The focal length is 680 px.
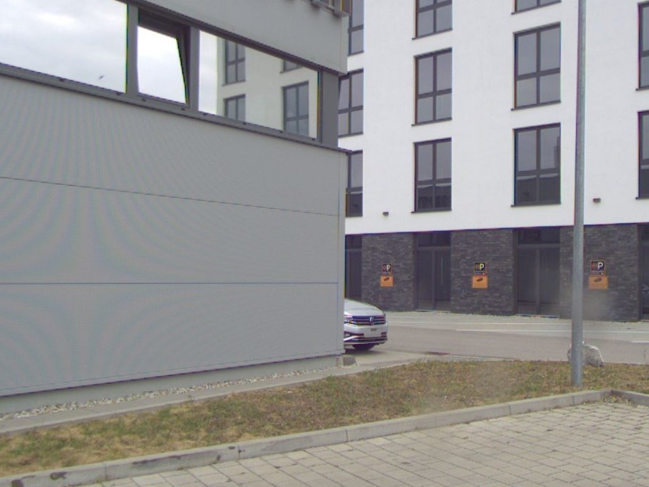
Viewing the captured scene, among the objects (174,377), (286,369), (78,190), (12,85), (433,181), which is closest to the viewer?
(12,85)

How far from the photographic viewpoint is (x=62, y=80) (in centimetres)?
735

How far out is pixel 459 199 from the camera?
957 inches

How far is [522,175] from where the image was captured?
23160mm

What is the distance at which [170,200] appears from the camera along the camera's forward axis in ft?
27.4

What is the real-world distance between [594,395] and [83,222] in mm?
5942

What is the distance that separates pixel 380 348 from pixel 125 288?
20.0ft

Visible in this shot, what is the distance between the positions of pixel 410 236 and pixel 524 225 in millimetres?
4436

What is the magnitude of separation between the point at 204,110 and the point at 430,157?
57.0 feet

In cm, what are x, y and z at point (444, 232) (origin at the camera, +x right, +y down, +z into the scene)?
(448, -39, 2525)

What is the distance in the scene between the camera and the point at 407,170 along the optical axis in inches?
1018

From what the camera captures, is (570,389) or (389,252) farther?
(389,252)

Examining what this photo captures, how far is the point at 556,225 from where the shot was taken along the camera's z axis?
2186 centimetres

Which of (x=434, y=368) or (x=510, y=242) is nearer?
(x=434, y=368)

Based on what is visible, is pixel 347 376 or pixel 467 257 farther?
pixel 467 257

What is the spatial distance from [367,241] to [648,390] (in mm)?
19839

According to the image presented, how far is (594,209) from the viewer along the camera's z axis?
21.1 m

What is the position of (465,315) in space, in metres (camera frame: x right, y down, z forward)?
(4.32, 2.12, 20.72)

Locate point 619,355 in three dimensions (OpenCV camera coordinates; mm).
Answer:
(4973, 1811, 11291)

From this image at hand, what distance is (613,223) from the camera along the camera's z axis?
20.7 m

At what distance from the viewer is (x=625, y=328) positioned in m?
16.6

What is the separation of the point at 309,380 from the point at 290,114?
23.0 meters

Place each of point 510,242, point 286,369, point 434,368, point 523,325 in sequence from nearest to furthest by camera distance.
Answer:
point 434,368, point 286,369, point 523,325, point 510,242
